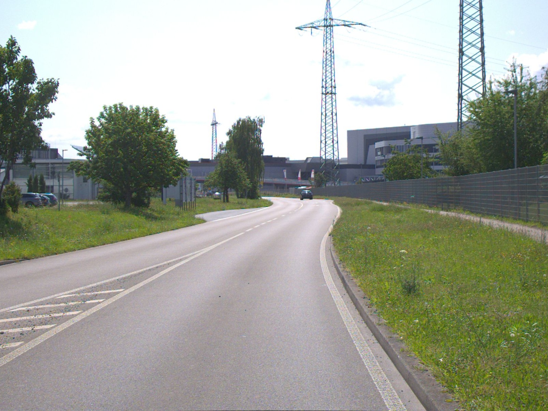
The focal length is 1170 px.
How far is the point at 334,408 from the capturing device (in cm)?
835

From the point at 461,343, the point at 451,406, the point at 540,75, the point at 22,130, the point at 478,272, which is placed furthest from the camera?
the point at 540,75

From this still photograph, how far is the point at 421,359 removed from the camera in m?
9.76

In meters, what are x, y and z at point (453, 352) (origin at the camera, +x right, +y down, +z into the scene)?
(1.48, 1.21, 9.69)

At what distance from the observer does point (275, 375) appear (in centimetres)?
981

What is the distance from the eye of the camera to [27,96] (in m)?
41.9

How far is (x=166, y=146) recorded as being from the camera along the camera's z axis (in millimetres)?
66402

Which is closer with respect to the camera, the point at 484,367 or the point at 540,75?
the point at 484,367

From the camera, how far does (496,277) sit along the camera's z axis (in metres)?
17.4

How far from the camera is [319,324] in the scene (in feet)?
43.8

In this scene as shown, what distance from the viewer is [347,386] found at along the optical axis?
9208mm

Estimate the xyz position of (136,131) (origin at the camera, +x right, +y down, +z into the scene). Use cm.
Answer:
(-773, -417, 6607)

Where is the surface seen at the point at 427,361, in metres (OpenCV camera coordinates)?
(1.25, 1.26, 9.56)

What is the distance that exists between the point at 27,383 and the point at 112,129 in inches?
2338

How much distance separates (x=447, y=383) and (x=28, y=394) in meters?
3.17

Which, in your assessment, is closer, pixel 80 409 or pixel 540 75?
pixel 80 409

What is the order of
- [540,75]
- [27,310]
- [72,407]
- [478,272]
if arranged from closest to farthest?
[72,407]
[27,310]
[478,272]
[540,75]

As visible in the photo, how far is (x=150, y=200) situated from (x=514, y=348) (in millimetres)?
65640

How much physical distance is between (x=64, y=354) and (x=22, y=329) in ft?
7.67

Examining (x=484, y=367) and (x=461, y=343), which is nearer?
(x=484, y=367)

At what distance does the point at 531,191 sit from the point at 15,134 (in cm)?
1885

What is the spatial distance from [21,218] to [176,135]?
38.4m

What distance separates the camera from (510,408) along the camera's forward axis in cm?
717
